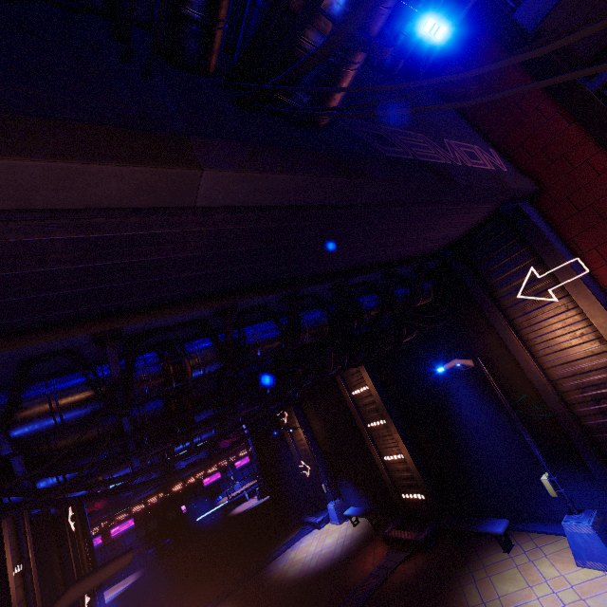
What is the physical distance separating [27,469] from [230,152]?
231 inches

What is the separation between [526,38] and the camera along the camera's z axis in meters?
7.92

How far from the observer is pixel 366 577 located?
1191cm

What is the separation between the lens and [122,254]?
3.63 metres

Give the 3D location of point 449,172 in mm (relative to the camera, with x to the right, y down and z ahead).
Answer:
(2848, -2570, 5938)

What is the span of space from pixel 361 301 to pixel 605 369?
20.8 ft

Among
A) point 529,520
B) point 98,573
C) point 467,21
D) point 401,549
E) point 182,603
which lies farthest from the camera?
point 182,603

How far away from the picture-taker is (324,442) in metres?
20.0

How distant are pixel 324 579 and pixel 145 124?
56.1ft

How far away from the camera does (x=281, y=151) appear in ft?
12.3

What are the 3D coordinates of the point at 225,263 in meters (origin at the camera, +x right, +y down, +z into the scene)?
(-1.24, -0.64, 4.81)

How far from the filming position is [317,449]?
20.4 m

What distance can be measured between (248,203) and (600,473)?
11.2 m

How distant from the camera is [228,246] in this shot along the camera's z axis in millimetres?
4422

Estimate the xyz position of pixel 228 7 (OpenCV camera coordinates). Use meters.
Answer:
(-0.94, -3.69, 3.78)

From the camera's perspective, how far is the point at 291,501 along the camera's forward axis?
86.8 feet

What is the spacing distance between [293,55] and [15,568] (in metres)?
13.1

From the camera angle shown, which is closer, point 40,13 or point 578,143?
point 40,13

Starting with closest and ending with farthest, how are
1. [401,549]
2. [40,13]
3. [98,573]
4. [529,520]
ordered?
[40,13], [98,573], [529,520], [401,549]

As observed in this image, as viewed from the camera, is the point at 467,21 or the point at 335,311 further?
the point at 467,21

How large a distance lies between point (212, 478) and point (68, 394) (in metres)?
47.8

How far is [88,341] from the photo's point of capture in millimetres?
4715

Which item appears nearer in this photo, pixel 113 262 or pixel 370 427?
pixel 113 262
